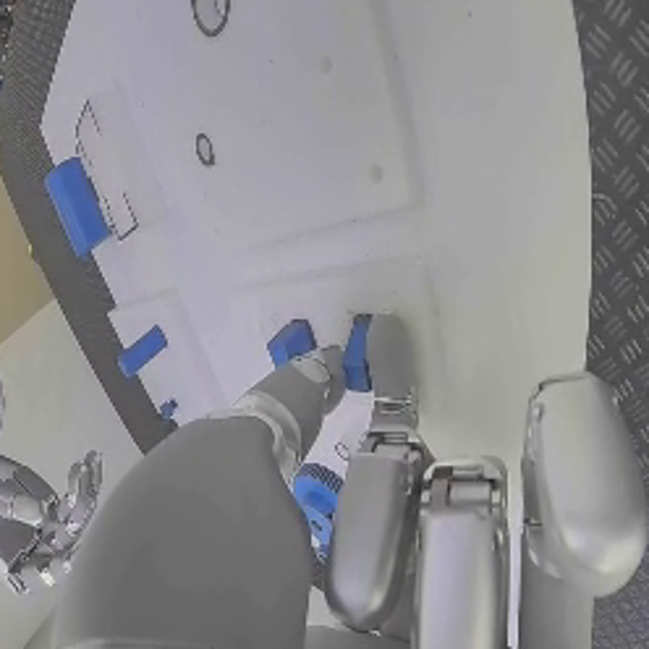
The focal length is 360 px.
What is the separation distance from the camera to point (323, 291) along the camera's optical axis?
0.478 ft

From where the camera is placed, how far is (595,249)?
87mm

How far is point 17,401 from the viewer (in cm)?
109.1

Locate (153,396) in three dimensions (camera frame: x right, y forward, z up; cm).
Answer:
(-18.0, 34.6, -5.4)

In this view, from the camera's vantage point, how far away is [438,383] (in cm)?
13.0

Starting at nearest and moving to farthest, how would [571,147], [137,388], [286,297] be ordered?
[571,147]
[286,297]
[137,388]

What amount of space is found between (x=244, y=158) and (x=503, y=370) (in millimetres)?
114

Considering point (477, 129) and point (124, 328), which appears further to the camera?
point (124, 328)

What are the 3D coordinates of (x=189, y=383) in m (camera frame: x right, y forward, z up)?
(-0.106, 0.268, -0.034)

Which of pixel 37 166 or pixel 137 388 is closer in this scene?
pixel 37 166

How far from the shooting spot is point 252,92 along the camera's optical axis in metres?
0.121

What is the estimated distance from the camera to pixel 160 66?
14.5cm

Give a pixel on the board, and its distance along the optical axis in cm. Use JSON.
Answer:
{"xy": [317, 58], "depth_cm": 10.2}

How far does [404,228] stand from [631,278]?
0.232ft

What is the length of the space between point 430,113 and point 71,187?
0.257 metres

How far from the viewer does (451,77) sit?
87 millimetres

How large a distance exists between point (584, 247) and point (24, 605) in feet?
6.550

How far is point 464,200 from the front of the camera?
9.9 centimetres
